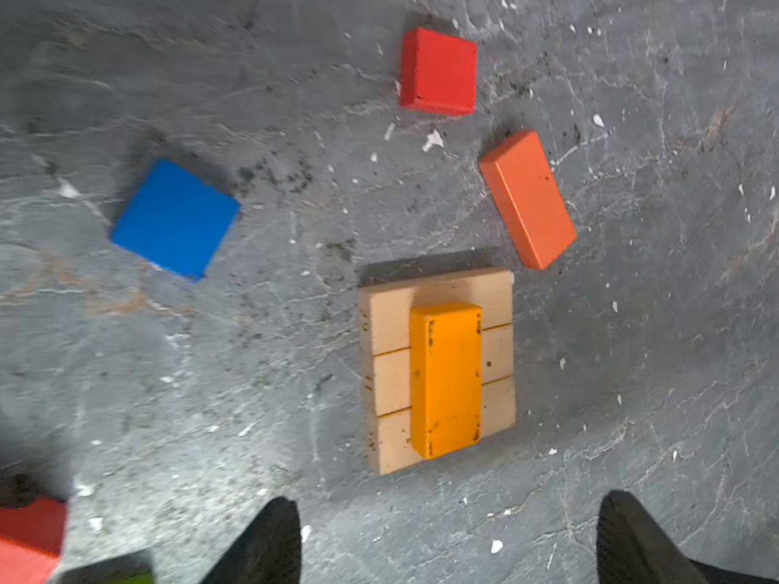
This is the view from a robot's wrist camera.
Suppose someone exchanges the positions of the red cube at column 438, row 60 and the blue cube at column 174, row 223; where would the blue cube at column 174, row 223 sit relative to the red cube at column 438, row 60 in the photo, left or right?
right
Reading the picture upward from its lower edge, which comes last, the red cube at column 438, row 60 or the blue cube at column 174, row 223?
the red cube
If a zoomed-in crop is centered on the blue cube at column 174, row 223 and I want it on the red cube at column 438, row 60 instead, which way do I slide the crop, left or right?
right
